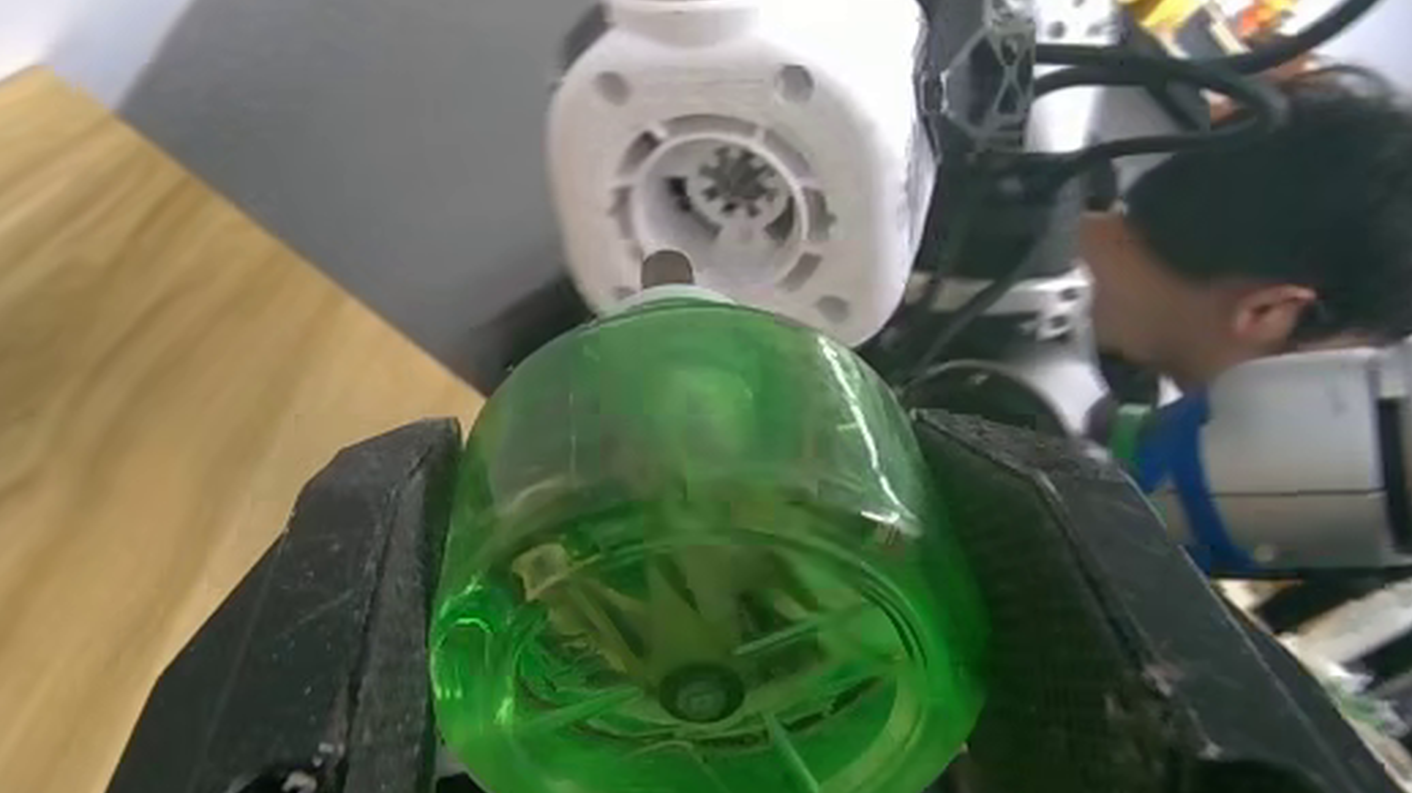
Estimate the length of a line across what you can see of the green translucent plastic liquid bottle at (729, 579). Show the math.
True span ~ 4.1 cm
Edge pixels: (442, 579), (969, 579)
Span in pixels = 969 - 442 = 527 px
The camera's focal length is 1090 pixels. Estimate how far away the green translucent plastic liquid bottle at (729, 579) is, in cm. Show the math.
Distance = focal length * true span / span in pixels = 1090 * 4.1 / 527 = 8.5 cm
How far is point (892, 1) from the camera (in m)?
0.154
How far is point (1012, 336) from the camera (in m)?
0.321
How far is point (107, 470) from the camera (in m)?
0.389
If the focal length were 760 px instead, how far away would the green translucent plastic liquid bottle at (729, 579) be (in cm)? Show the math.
Distance = focal length * true span / span in pixels = 760 * 4.1 / 527 = 5.9 cm
